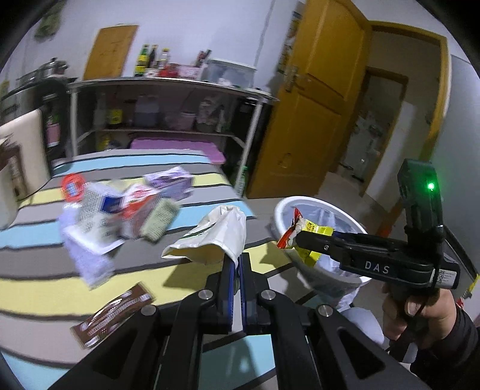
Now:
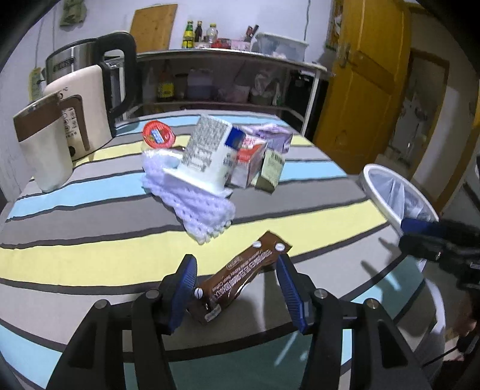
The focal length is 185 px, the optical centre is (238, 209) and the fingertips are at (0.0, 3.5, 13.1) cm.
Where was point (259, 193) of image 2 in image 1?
[145, 244]
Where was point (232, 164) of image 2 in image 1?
[113, 224]
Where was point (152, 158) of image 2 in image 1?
[67, 210]
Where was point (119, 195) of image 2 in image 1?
[44, 242]
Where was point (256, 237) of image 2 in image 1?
[129, 287]
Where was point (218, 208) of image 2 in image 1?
[96, 264]
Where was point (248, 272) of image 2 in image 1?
[115, 315]
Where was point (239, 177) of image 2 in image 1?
[127, 231]
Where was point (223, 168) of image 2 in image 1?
[102, 230]
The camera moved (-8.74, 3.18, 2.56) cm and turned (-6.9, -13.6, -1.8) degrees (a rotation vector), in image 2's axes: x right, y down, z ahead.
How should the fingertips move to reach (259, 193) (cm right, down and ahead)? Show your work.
Same point in image 1: (145, 244)
Lens distortion: too large to triangulate
Depth: about 20.4 cm
Right of the camera = (x - centre x) * depth / focal length = (259 - 238) * 20.4 / 185 = 2.3 cm
Down from the camera = (y - centre y) * depth / focal length = (193 - 209) * 20.4 / 185 = -1.8 cm
Offset = (right, down, depth) - fingertips = (2.3, -1.8, 20.4) - (0.0, 3.5, 13.1) = (2.3, -5.3, 7.3) cm
Is that point where the fingertips would close? no
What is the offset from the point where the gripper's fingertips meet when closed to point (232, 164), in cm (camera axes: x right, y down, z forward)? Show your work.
Same point in image 1: (113, 224)
Lens distortion: too large to triangulate
Depth: about 16.1 cm
Right of the camera = (x - centre x) * depth / focal length = (232 - 238) * 16.1 / 185 = -0.5 cm
Down from the camera = (y - centre y) * depth / focal length = (164 - 209) * 16.1 / 185 = -3.9 cm
Offset = (right, down, depth) - fingertips = (-0.5, -3.9, 16.1) - (0.0, 3.5, 13.1) = (-0.5, -7.4, 3.0) cm
Is that point where the fingertips would close? no
